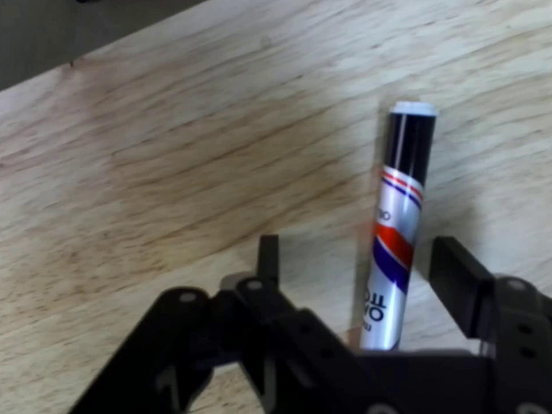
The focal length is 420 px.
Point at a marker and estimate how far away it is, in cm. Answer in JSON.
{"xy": [413, 115], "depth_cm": 14.2}
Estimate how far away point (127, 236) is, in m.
0.17
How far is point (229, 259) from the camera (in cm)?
17.1
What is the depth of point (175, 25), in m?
0.15
